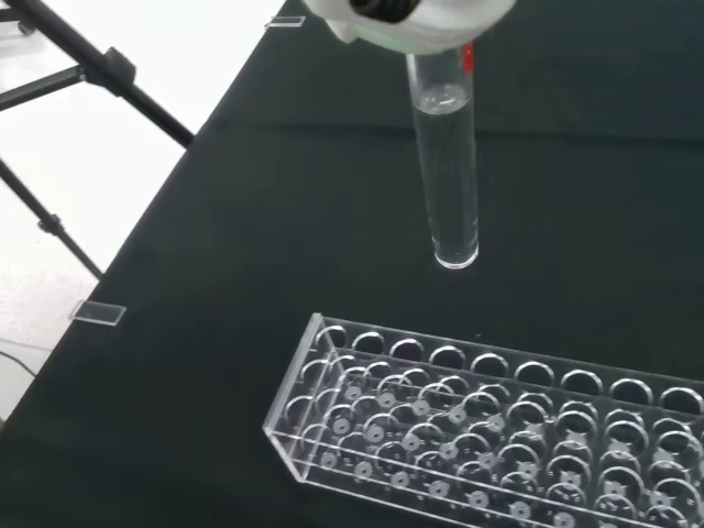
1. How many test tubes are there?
There is one test tube.
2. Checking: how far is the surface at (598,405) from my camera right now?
16.4in
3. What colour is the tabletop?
The tabletop is a very dark green, almost black.
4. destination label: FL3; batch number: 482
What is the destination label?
The destination label is FL3.
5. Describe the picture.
A clear tube of liquid is held above a dark-covered table with a clear plastic rack on it, and black poles stand on a pale floor to the left.
